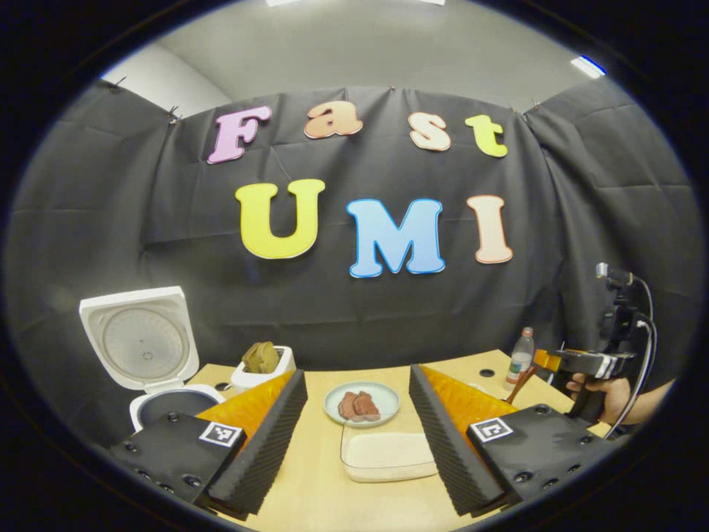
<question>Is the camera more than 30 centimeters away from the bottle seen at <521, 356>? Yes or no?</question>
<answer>Yes.</answer>
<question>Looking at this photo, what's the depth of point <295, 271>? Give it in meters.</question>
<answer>0.858 meters.</answer>
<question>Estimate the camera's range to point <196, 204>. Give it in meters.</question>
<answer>0.831 meters.</answer>
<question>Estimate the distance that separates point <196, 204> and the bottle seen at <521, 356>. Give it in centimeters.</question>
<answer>136.6 centimeters.</answer>
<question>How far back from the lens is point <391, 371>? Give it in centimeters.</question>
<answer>79.2 centimeters.</answer>
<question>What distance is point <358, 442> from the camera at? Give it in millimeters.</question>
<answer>405 millimeters.</answer>
